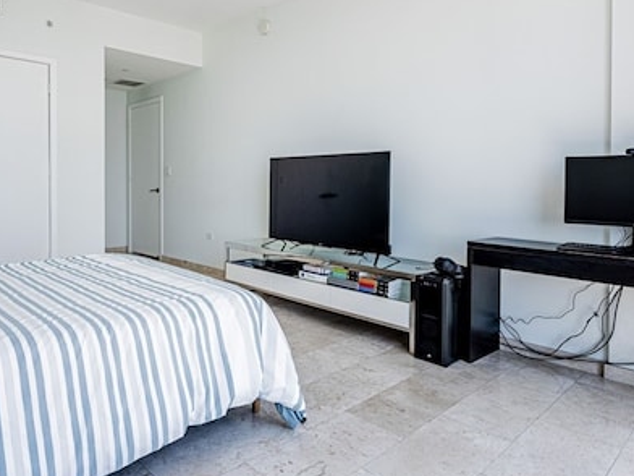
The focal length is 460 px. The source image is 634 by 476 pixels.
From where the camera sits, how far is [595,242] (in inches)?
108

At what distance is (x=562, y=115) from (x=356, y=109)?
4.72 ft

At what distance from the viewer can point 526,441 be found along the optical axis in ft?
6.81

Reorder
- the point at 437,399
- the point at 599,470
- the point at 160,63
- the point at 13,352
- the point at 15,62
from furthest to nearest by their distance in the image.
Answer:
the point at 160,63 > the point at 15,62 > the point at 437,399 > the point at 599,470 > the point at 13,352

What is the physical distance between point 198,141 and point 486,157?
3.18 meters

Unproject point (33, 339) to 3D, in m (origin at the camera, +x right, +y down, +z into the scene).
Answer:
(-0.85, 0.30, 1.28)

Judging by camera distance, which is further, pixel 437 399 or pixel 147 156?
pixel 147 156

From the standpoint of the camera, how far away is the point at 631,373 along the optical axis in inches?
107

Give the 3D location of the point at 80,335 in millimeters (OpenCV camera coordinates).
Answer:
(-743, 304, 1364)

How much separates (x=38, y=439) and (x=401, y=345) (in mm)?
2286

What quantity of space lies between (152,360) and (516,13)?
285 centimetres

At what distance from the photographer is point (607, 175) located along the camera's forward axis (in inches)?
98.0

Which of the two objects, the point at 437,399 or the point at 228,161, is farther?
the point at 228,161

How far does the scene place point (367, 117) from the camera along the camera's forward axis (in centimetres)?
362

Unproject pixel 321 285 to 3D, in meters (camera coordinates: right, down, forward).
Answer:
(0.00, 0.34, 3.43)

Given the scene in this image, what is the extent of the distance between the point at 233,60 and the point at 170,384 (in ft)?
12.6

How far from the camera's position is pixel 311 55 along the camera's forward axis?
12.9 ft

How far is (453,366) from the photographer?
2822 mm

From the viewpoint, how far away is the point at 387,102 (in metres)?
3.50

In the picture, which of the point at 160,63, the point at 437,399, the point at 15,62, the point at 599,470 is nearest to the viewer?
the point at 599,470

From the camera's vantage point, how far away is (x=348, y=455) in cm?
187

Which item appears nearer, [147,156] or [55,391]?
[55,391]

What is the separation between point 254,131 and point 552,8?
2628 millimetres
